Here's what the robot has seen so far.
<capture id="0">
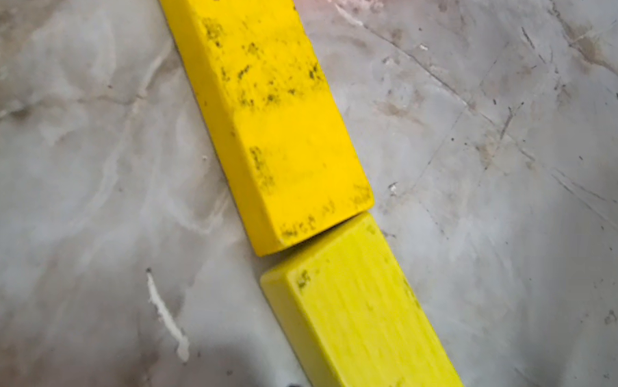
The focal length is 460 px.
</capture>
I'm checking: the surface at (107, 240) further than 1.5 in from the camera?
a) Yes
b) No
a

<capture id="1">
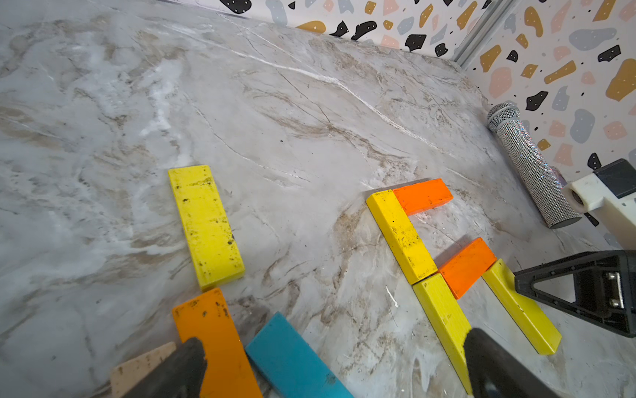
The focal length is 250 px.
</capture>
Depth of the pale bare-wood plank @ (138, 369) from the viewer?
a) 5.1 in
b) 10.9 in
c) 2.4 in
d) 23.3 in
a

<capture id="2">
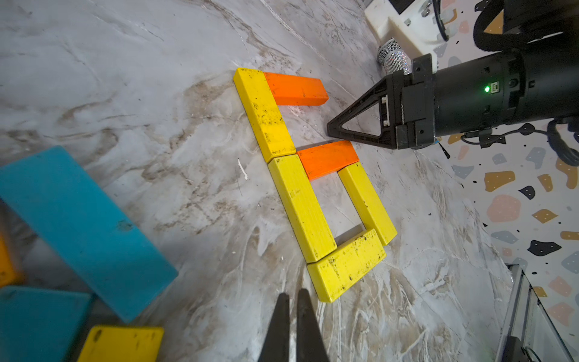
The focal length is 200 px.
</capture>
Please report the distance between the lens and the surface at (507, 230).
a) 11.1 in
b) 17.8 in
b

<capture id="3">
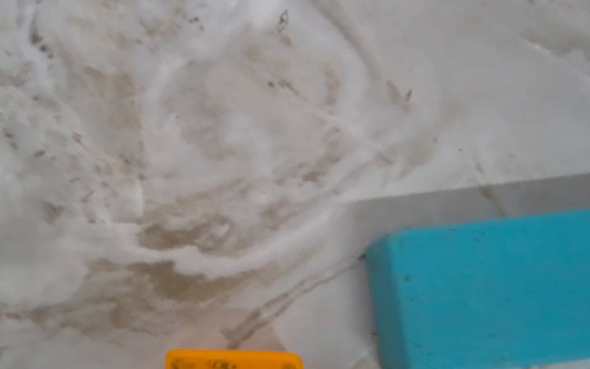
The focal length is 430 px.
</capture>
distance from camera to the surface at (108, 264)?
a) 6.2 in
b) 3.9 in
b

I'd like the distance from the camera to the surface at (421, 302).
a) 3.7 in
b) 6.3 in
a

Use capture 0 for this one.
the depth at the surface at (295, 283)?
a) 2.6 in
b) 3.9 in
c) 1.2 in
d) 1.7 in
b

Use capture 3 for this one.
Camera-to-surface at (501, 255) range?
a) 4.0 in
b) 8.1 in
a

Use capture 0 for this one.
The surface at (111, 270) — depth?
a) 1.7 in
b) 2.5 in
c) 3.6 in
c

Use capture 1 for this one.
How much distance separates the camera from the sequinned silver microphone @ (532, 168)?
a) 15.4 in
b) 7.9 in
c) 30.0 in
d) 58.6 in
a

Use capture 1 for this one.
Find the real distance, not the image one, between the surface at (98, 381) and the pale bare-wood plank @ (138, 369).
1.0 in

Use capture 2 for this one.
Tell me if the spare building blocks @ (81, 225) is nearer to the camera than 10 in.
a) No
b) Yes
b

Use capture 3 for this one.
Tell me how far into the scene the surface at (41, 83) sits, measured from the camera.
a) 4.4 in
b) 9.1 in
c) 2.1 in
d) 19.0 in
a

